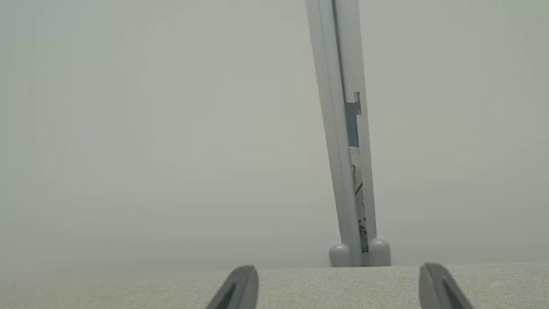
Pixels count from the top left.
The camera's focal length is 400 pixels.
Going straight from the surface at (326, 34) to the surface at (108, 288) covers 44.9 centimeters.
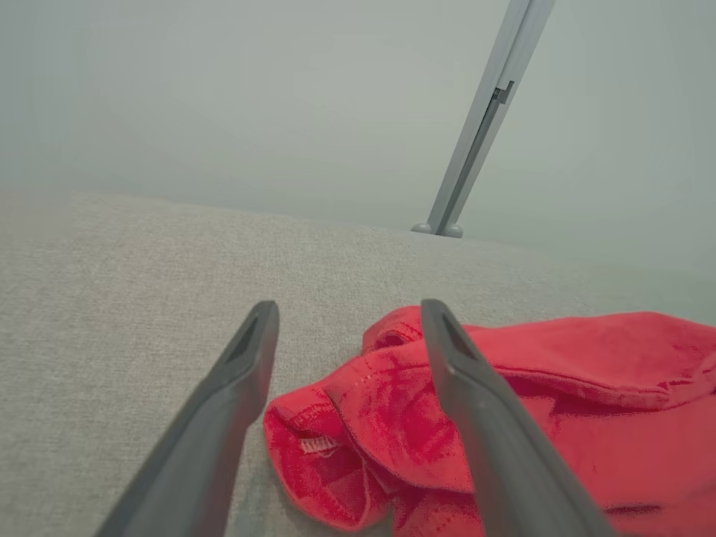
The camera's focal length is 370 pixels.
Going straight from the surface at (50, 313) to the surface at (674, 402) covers 33.3 centimeters.
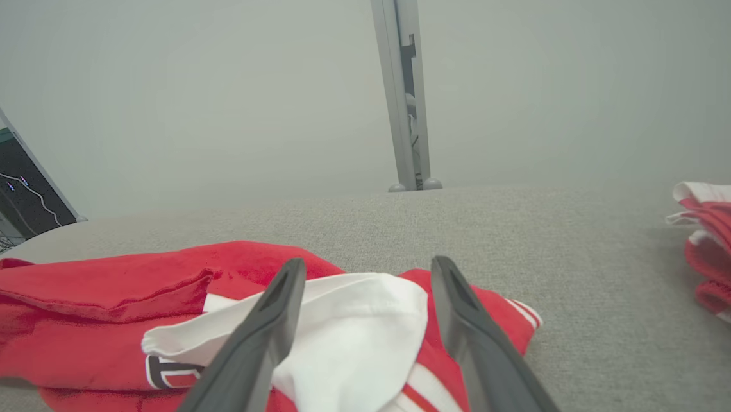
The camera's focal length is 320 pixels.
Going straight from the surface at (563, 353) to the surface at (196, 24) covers 72.9 centimeters.
